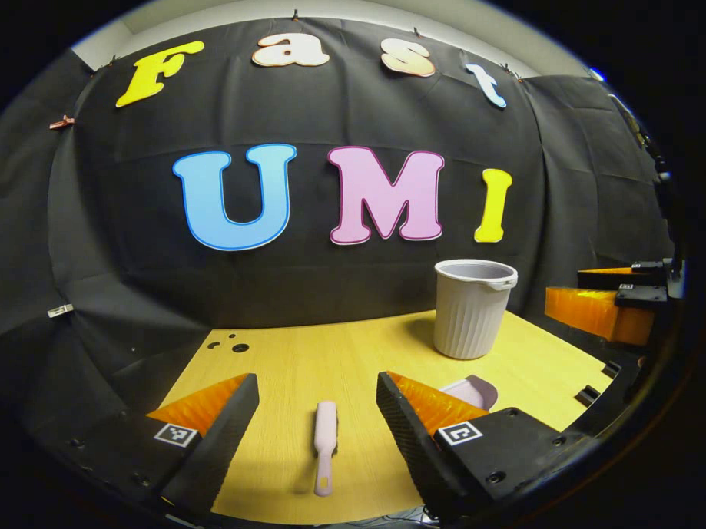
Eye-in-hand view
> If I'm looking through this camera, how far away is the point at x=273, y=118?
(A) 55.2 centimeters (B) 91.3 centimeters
A
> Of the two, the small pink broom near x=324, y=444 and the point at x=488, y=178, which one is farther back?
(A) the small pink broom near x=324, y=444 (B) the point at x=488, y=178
B
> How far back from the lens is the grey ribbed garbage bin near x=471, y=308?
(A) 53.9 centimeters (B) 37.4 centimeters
A
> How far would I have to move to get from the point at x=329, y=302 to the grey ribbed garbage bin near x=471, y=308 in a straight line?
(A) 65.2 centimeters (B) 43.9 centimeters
B
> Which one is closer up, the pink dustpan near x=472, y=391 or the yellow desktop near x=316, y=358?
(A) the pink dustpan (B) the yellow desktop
A
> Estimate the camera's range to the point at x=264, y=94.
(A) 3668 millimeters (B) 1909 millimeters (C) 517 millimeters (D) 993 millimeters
C
